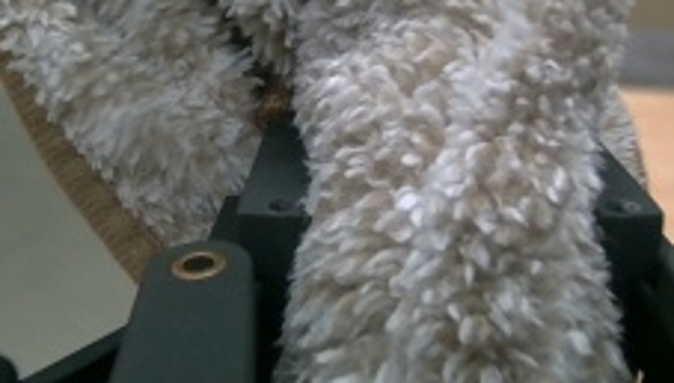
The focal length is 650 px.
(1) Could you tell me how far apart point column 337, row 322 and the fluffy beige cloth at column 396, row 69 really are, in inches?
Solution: 1.2
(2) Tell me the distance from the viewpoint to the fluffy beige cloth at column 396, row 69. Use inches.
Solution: 3.0
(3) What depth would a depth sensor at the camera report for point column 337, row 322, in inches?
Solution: 2.7
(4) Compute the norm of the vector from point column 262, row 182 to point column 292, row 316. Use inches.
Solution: 0.7
